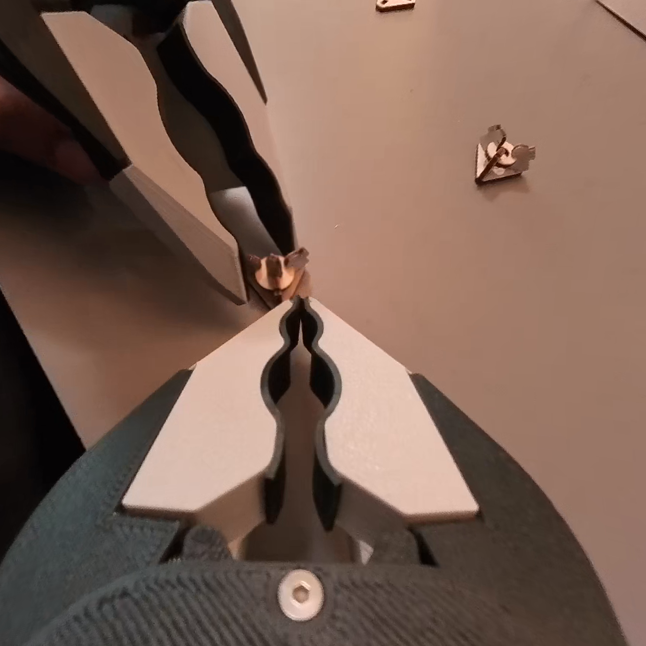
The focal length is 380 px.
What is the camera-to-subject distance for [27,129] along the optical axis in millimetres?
126

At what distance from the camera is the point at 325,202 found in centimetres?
20.2

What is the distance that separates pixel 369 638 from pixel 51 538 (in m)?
0.05

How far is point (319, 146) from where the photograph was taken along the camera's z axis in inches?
8.51

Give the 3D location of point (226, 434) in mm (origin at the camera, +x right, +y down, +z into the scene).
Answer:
(-20, 23, 76)

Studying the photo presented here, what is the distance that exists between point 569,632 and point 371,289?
0.15 metres

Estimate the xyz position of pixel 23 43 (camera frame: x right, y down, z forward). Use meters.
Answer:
(-0.076, -0.071, 0.094)

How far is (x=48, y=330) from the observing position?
156 mm

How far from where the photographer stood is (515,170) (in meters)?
0.22

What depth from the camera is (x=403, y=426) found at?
0.264ft

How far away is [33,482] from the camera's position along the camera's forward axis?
5.56 inches

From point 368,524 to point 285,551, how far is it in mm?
86

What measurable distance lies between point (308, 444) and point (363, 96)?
0.677 feet

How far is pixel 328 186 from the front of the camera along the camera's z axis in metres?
0.21

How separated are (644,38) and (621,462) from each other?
1.025ft

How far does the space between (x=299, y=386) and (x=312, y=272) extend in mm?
57

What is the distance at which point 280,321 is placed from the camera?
116 mm

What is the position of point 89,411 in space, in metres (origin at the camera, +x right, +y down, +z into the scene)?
(-0.094, 0.036, 0.146)
